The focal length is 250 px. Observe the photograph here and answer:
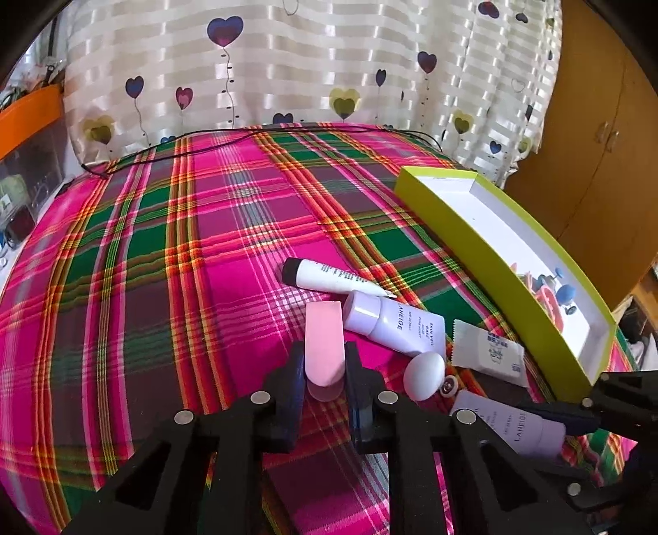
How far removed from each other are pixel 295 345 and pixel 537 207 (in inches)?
44.98

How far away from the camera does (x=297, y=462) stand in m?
0.095

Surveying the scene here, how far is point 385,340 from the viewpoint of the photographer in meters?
0.132

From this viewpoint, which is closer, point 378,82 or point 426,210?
point 426,210

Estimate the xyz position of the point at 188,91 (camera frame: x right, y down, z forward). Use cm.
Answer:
(-25.9, -35.7, 31.7)

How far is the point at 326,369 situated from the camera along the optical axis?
106 millimetres

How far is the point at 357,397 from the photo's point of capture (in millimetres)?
82

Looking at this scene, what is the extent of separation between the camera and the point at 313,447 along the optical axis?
0.333 ft

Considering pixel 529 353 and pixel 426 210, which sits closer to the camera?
pixel 529 353

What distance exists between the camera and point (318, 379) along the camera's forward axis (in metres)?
0.105

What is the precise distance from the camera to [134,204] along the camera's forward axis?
0.682 ft

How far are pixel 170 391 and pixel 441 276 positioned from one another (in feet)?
0.658

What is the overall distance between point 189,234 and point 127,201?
13.3 cm

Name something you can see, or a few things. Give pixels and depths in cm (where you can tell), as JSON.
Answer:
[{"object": "lavender bottle", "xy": [394, 324], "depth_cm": 13.1}, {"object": "white sachet", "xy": [489, 353], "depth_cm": 13.6}, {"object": "wooden cupboard", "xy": [596, 144]}, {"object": "flat pink case", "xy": [324, 329], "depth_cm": 11.8}, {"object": "black cable", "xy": [250, 133]}, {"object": "black cap", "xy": [291, 271], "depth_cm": 15.3}]

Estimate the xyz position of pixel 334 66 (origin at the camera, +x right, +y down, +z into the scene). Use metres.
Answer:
(0.014, -0.445, 0.379)

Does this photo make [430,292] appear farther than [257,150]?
No

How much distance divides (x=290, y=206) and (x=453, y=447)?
0.216m

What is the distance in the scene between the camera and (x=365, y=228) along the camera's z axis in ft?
0.704
